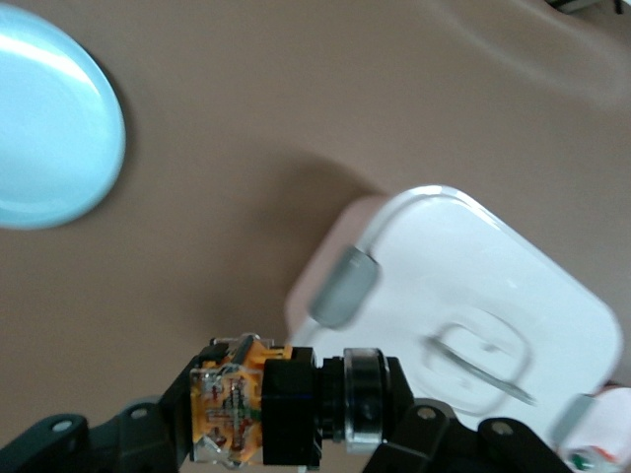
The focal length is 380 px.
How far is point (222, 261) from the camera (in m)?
0.429
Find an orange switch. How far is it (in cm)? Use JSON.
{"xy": [226, 415], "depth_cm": 12.3}
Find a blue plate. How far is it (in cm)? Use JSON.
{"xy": [49, 129], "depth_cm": 35.2}
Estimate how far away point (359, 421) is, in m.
0.124
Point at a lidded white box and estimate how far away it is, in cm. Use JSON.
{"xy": [473, 315], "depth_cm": 34.0}
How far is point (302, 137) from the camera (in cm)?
41.8
